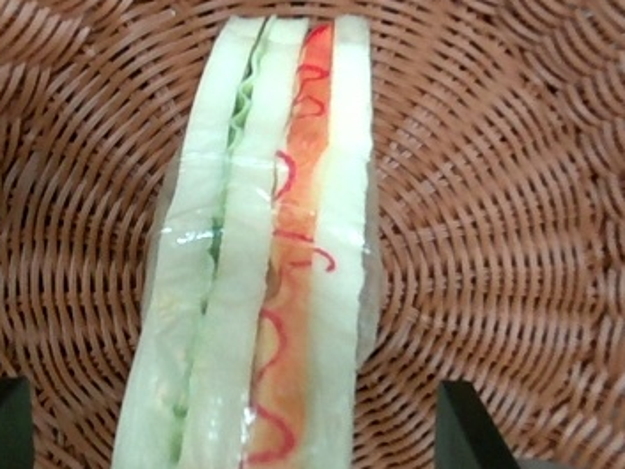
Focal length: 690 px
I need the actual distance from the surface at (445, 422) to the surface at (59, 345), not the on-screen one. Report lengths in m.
About 0.162 m
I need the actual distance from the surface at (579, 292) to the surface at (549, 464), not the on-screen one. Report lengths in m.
About 0.060 m
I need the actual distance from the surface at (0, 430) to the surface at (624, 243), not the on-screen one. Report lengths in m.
About 0.206 m
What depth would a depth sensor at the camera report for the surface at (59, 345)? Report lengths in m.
About 0.251 m
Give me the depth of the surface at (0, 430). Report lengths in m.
About 0.136 m
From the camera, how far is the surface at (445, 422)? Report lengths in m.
About 0.140 m
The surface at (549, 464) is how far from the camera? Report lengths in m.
About 0.245 m
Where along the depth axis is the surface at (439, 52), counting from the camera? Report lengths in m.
About 0.231 m
